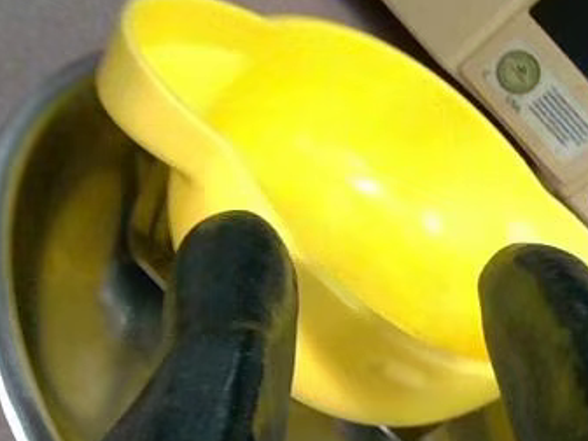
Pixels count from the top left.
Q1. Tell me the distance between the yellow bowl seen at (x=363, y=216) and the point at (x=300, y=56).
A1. 5.8 cm

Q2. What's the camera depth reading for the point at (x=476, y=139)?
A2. 21.5 cm

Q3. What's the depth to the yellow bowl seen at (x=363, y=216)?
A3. 22.5 cm

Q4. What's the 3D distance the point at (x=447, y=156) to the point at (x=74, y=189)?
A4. 11.3 cm

